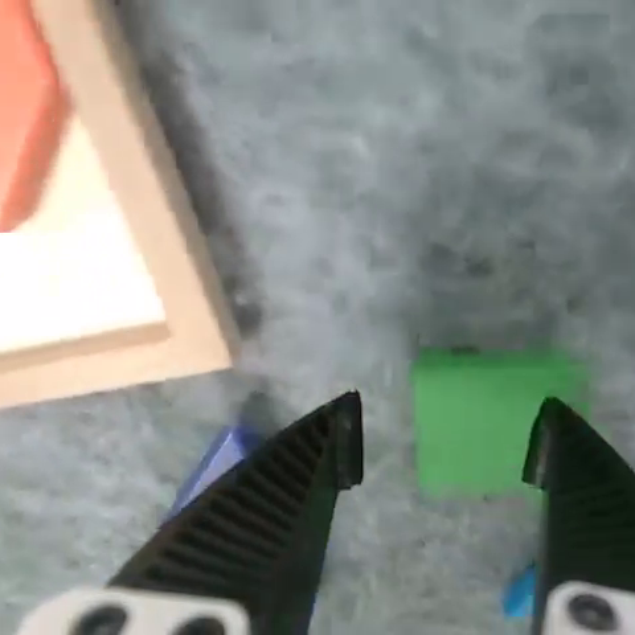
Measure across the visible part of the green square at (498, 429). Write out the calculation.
Actual size ≈ 3.3 cm
Edges: (498, 352), (498, 494)
Apparent size = 494 - 352 = 142 px
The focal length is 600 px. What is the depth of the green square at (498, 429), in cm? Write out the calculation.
Depth = focal length × actual size / apparent size = 600 × 3.3 / 142 = 13.9 cm
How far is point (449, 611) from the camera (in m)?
0.168
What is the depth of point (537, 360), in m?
0.128
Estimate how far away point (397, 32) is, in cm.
10.5
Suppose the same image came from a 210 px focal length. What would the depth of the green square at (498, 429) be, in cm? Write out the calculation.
Depth = focal length × actual size / apparent size = 210 × 3.3 / 142 = 4.9 cm
